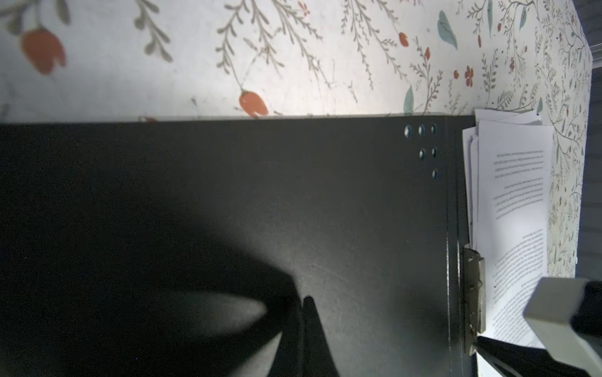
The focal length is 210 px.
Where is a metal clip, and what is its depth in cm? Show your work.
Pixel: (473, 261)
Edge pixels: (473, 250), (474, 351)
Apparent size = √((474 − 473)² + (351 − 250)²) = 101 px
Real size ≈ 9.0 cm
Distance from the camera = focal length × real size ÷ apparent size = 210 × 9.0 ÷ 101 = 18.7 cm
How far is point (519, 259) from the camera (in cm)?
25.4
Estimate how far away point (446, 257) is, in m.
0.169
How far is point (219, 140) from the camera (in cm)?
7.8
